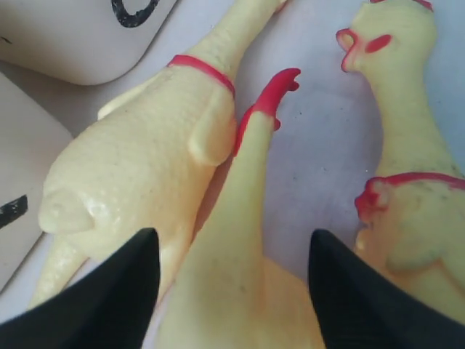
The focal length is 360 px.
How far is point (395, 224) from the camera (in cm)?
13.6
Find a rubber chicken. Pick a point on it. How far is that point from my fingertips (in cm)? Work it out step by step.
Where the fingertips would meet: pixel (236, 253), depth ≈ 12.0 cm
Rubber chicken: pixel (138, 171), depth ≈ 17.0 cm
Ahead = object depth - fingertip depth = 17.0 - 12.0 = 5.0 cm
Right of the fingertips ≈ -4.6 cm
Down from the fingertips ≈ -2.6 cm
Distance = sqrt(ahead^2 + right^2 + down^2) = sqrt(5.0^2 + (-4.6)^2 + (-2.6)^2) = 7.3 cm
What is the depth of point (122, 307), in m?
0.085
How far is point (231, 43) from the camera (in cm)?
22.4
